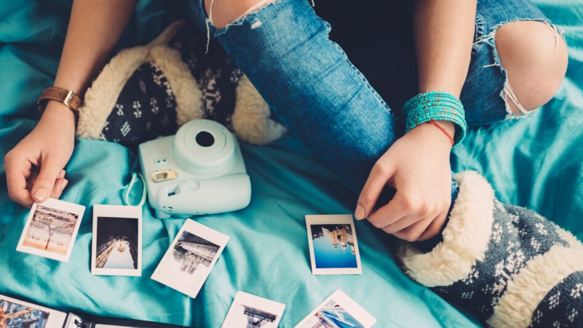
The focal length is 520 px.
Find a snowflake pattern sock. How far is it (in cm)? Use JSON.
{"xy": [173, 93], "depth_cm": 65.8}
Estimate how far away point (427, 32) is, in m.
0.575
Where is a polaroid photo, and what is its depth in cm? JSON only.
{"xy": [190, 258], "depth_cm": 55.9}
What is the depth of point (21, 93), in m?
0.654
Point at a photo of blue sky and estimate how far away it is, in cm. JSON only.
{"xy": [333, 246], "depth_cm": 58.3}
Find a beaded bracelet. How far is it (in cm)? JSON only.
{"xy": [435, 111], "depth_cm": 53.9}
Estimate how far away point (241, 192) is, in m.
0.599
